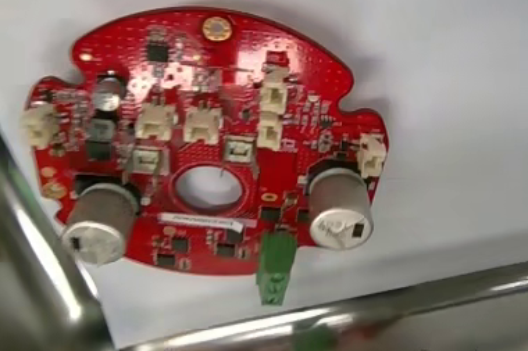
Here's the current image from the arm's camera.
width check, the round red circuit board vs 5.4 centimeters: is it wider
Yes.
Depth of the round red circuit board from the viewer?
Approximately 14.0 centimeters.
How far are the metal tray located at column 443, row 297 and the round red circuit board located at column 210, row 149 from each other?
Approximately 9.0 centimeters.
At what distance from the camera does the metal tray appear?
Approximately 17.2 centimeters.
